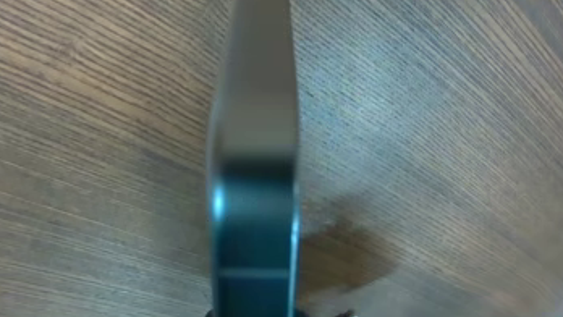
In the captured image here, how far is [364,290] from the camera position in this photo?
0.360 metres

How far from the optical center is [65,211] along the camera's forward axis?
9.16 inches

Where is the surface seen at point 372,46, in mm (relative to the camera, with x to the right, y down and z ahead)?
(43, -53, 247)

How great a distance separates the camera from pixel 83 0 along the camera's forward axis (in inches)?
7.32

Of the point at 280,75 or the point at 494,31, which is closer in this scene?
the point at 280,75

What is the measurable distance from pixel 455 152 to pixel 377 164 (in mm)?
54

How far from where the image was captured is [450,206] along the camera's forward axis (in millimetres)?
342

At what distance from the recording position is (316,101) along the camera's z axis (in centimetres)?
25.2

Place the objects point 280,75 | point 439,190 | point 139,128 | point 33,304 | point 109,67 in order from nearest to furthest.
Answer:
point 280,75 < point 109,67 < point 139,128 < point 33,304 < point 439,190

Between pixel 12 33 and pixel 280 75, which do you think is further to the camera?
pixel 12 33

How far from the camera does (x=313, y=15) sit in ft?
0.740

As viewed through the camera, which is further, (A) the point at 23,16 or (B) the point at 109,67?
(B) the point at 109,67

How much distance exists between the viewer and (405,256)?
1.165 feet

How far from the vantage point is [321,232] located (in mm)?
308

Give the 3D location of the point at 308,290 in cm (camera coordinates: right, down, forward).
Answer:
(1.7, 8.4, 33.6)

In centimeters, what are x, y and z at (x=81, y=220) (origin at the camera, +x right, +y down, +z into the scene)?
(-9.3, 2.9, 24.0)

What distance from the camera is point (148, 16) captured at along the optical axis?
0.651 ft

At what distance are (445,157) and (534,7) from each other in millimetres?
93

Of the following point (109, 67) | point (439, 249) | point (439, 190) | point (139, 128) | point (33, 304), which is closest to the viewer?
point (109, 67)

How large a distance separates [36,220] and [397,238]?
215 millimetres

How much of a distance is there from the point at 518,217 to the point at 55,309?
0.310 m

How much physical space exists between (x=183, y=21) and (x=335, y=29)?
6.9 centimetres

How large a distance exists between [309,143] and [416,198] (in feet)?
0.310
